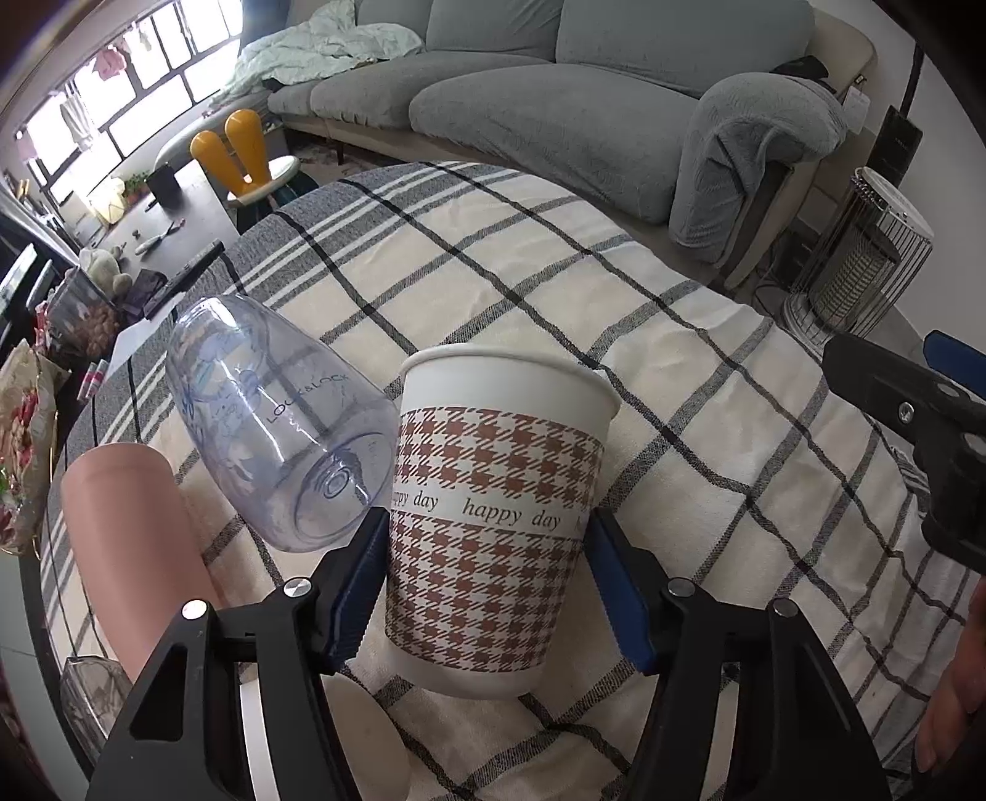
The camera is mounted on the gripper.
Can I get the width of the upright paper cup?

About 0.054 meters, judging by the image.

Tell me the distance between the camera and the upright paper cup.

I'd say 0.088 meters.

